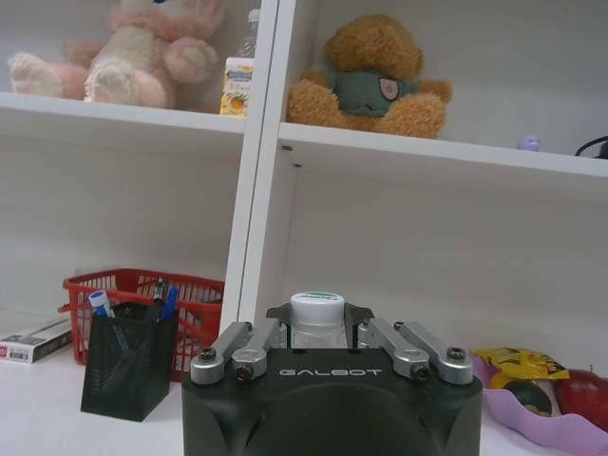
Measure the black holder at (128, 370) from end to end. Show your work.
True span ≈ 13.2 cm
Endpoints: (122, 418), (137, 304)
Apparent span = √((137 − 122)² + (418 − 304)²) = 115 px
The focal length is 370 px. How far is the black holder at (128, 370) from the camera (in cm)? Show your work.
Depth = focal length × true span / apparent span = 370 × 13.2 / 115 = 42.5 cm
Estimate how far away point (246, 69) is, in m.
0.442
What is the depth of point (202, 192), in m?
0.660
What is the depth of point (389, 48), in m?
0.525
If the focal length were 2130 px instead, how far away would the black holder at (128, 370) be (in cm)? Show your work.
Depth = focal length × true span / apparent span = 2130 × 13.2 / 115 = 244.5 cm
